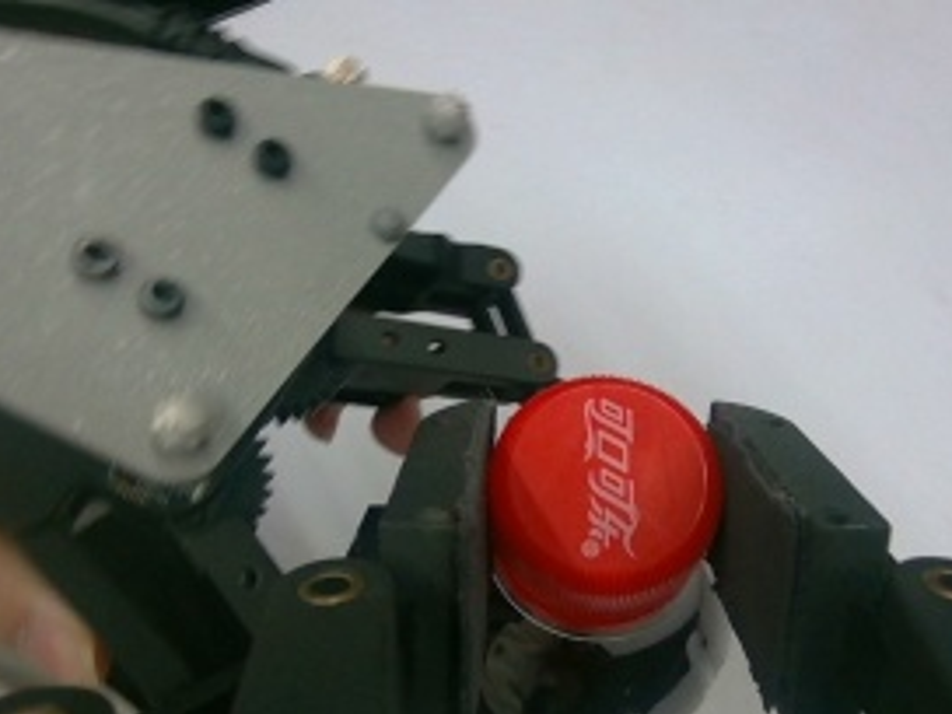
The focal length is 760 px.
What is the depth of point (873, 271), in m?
0.339
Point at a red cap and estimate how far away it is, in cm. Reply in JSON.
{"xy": [603, 470], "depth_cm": 8.9}
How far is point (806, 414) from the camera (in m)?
0.312
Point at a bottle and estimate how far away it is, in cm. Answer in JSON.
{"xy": [603, 656], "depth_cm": 12.0}
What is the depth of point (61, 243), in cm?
8.1
